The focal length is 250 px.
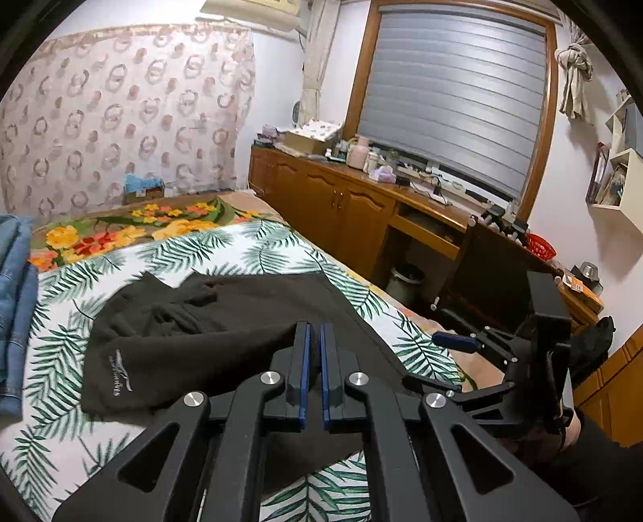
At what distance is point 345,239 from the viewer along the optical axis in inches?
59.41

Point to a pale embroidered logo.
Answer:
(121, 372)

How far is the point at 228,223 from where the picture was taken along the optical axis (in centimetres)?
103.3

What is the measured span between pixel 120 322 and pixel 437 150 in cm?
171.5

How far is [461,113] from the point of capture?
1.110 meters

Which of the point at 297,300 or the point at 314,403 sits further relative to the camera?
the point at 297,300

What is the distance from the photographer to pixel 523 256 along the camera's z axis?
2.044ft

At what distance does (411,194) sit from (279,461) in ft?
4.525

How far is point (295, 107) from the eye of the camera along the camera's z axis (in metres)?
1.847

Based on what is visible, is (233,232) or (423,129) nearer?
(233,232)

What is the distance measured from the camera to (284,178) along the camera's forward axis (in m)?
1.733

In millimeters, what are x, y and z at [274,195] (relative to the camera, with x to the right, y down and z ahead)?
(-315, -583, 1858)

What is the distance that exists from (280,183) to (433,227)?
1.142 m

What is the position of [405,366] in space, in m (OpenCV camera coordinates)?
(0.103, 0.108, 0.256)

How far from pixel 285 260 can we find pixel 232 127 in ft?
5.863

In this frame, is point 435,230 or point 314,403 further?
point 435,230

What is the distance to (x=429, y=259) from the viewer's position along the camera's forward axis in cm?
142.0

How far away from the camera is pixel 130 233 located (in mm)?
801
